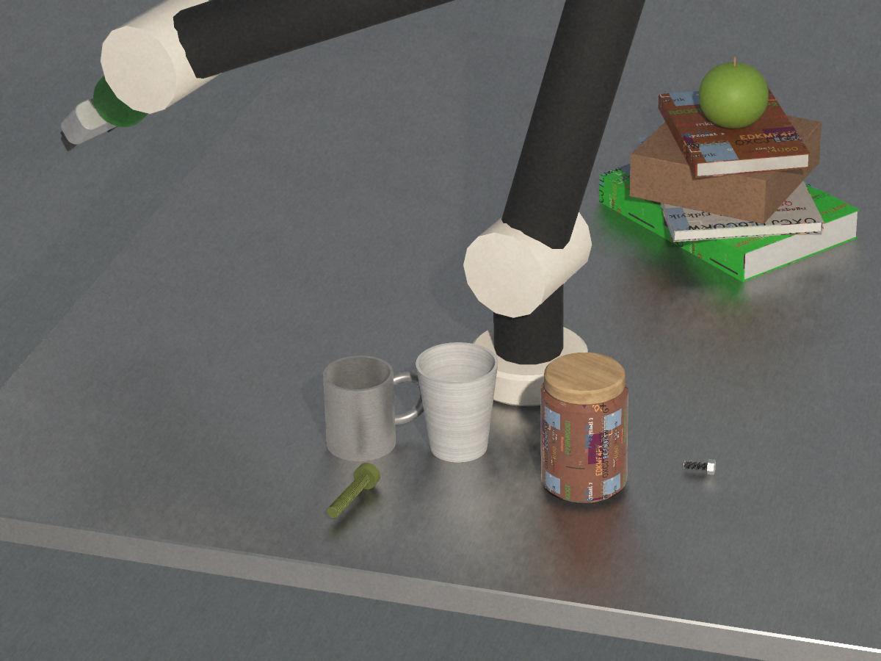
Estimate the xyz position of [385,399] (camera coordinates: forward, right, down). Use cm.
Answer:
(241.1, -5.1, 6.5)

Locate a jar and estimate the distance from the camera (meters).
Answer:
[584,427], 2.312 meters

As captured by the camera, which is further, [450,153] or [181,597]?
[181,597]

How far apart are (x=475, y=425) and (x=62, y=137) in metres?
0.593

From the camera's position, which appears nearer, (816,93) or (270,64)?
(816,93)

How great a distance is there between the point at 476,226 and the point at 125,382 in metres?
0.482

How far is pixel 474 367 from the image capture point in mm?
2437

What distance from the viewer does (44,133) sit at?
206.45 inches

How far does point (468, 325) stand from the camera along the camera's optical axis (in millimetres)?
2654

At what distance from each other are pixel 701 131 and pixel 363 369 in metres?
0.543

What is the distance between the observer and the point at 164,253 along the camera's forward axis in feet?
9.220

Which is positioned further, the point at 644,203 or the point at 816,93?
the point at 816,93

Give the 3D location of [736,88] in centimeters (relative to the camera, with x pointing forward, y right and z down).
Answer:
(274.0, 31.5, -25.7)

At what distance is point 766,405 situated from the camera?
250.2 centimetres

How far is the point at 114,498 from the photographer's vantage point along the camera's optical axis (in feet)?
7.817

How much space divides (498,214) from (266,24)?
54.8 cm

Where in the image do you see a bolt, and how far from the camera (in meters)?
[702,466], 2.394 meters

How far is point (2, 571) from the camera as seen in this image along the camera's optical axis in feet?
12.696

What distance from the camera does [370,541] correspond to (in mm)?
2310
